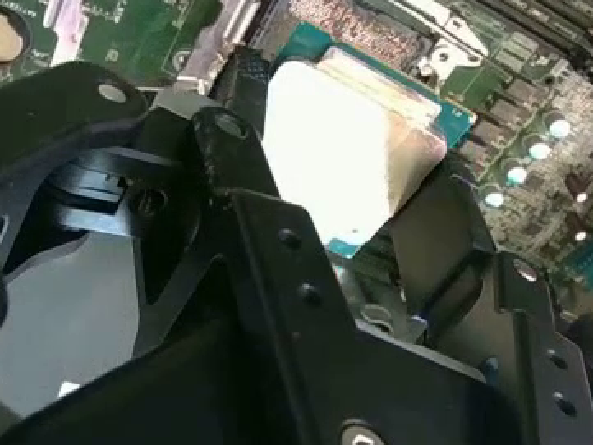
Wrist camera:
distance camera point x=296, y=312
Depth: 0.07 meters.

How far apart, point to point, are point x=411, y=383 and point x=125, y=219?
Straight line: 0.05 meters.

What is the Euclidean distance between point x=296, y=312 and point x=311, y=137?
~0.07 meters

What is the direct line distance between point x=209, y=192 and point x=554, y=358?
About 0.06 meters apart.

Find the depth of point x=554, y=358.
The depth is 0.10 meters.

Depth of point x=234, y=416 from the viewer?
Around 0.07 meters.

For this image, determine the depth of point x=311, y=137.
Maybe 0.14 meters.

